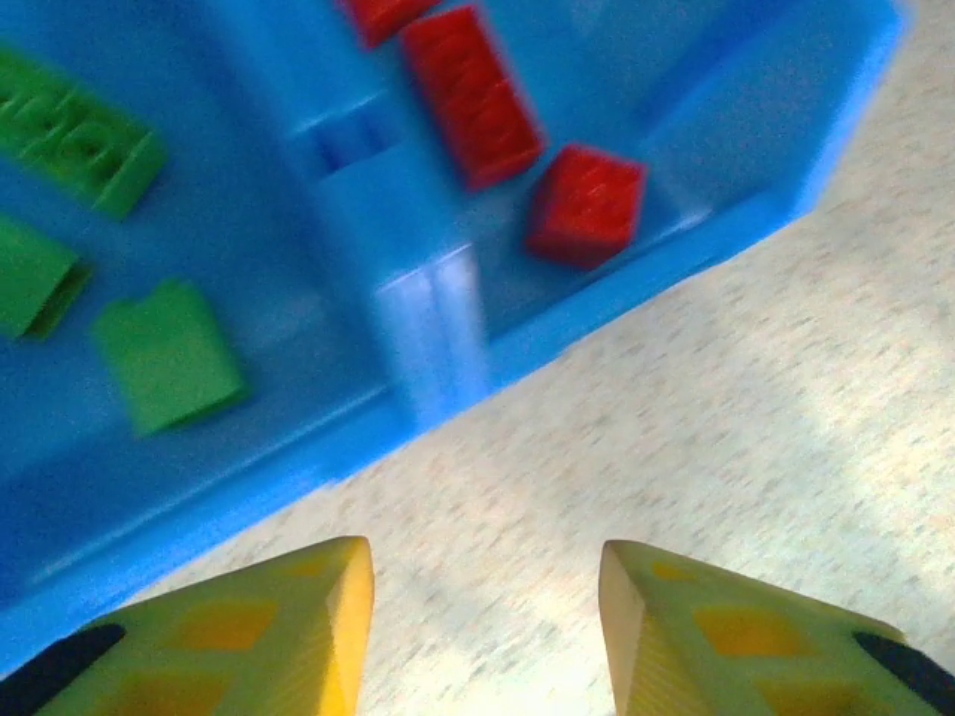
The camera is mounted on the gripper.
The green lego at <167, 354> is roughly 1.3 in across.
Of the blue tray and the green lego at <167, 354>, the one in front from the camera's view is the blue tray.
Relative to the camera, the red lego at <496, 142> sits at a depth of 8.7 in.
